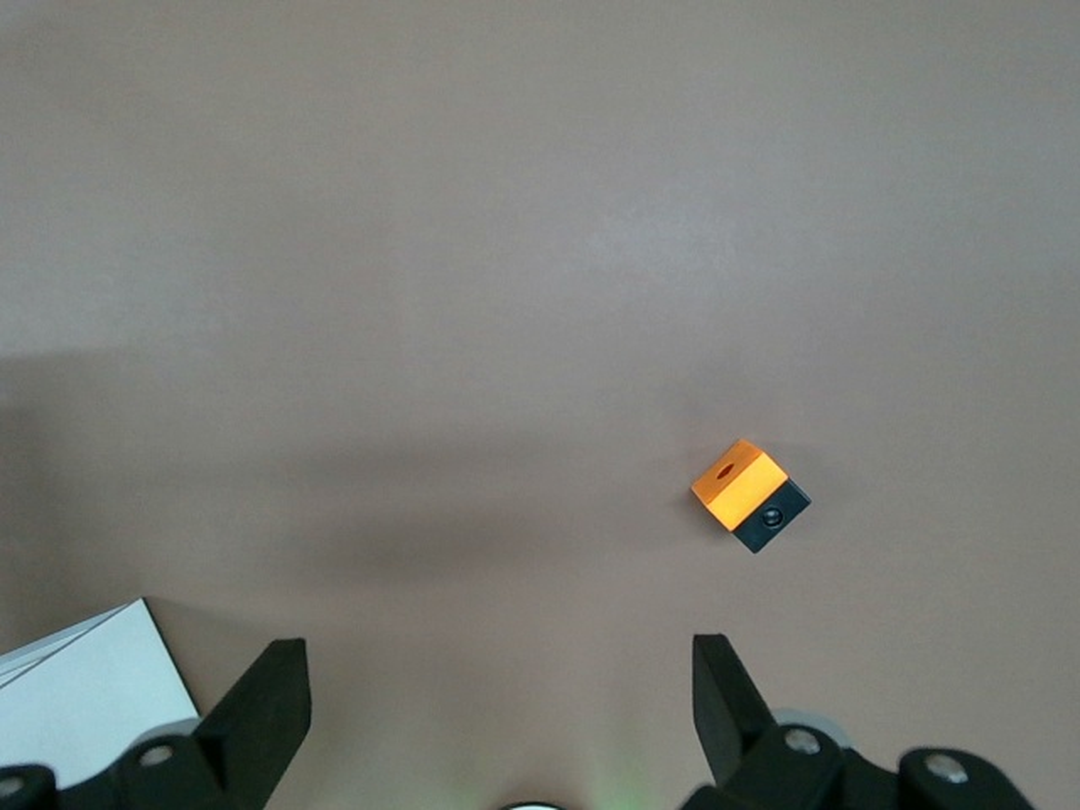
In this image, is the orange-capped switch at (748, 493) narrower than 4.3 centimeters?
no

